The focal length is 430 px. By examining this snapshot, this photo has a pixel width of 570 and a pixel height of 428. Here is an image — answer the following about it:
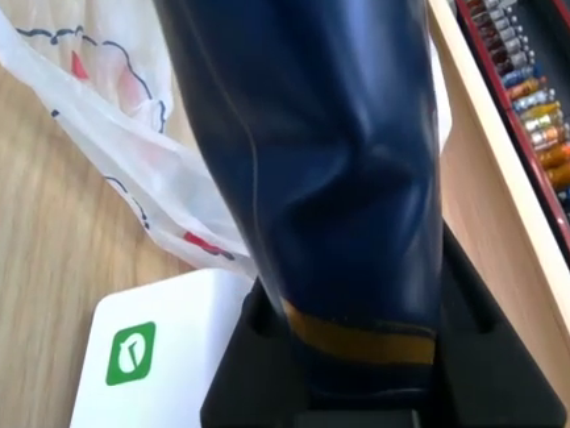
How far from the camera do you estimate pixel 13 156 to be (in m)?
0.163

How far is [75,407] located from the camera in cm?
14.1

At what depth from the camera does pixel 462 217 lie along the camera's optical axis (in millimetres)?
494

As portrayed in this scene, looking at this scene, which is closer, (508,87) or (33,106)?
(33,106)

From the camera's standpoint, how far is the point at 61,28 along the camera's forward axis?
198 mm

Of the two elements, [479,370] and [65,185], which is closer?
[479,370]

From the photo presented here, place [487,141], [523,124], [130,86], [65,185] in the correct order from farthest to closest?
1. [523,124]
2. [487,141]
3. [130,86]
4. [65,185]

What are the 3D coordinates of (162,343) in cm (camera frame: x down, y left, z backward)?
(4.0, 3.8, -13.8)

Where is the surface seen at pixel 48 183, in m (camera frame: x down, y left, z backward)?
(-0.011, 0.088, -0.170)

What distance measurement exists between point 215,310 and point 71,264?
64 mm

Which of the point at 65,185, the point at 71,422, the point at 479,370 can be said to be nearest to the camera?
the point at 479,370

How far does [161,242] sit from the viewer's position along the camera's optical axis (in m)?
0.195

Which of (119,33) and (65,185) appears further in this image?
(119,33)

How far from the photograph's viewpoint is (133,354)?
141 millimetres

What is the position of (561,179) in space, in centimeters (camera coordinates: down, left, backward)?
(-13.3, -106.7, -156.5)

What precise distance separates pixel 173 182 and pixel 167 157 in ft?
0.042

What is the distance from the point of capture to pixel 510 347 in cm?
7.2

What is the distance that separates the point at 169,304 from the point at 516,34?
6.984ft

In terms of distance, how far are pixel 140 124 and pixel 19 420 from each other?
122 mm

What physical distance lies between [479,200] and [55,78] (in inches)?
17.43

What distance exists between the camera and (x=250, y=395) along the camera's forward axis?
0.224ft

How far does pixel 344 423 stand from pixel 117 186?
150mm

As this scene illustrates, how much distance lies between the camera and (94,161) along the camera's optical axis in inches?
7.07
